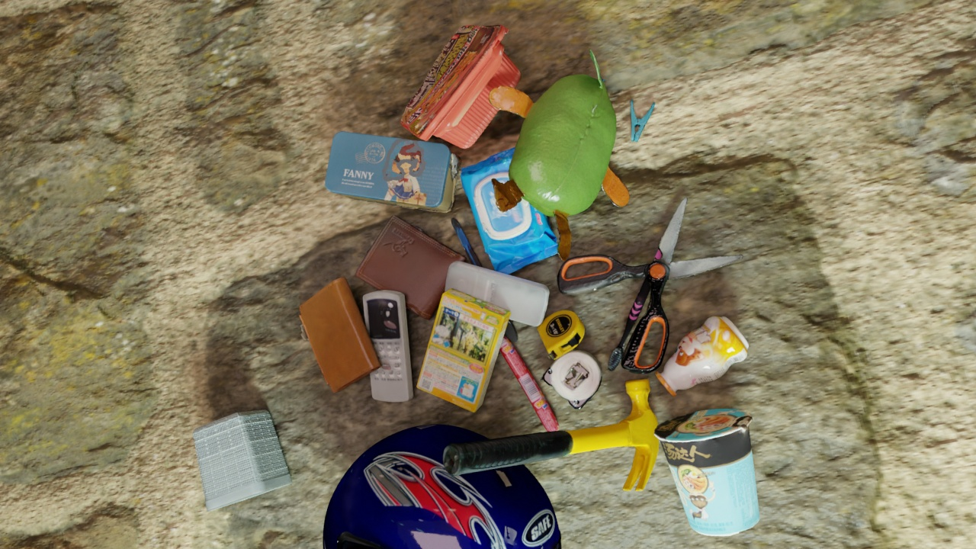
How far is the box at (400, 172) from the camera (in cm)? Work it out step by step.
Edges: (328, 162), (460, 184)
Real size parallel to the image plane ~ 18.1 cm
Size in the image = sqrt((460 - 328)**2 + (184 - 162)**2) = 134 px
Focal length ~ 700 px
Depth = focal length * real size / size in the image = 700 * 18.1 / 134 = 94.6 cm
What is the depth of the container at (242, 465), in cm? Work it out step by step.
Edges: (199, 470), (280, 444)
Real size parallel to the image plane ~ 11.6 cm
Size in the image = sqrt((280 - 199)**2 + (470 - 444)**2) = 85 px
Depth = focal length * real size / size in the image = 700 * 11.6 / 85 = 95.5 cm
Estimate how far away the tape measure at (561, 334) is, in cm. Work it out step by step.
Edges: (543, 342), (581, 321)
Real size parallel to the image plane ~ 5.5 cm
Size in the image = sqrt((581 - 543)**2 + (342 - 321)**2) = 43 px
Depth = focal length * real size / size in the image = 700 * 5.5 / 43 = 89.5 cm
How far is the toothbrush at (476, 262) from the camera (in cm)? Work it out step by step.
Edges: (455, 217), (515, 342)
Real size parallel to the image plane ~ 18.4 cm
Size in the image = sqrt((515 - 455)**2 + (342 - 217)**2) = 139 px
Depth = focal length * real size / size in the image = 700 * 18.4 / 139 = 92.7 cm
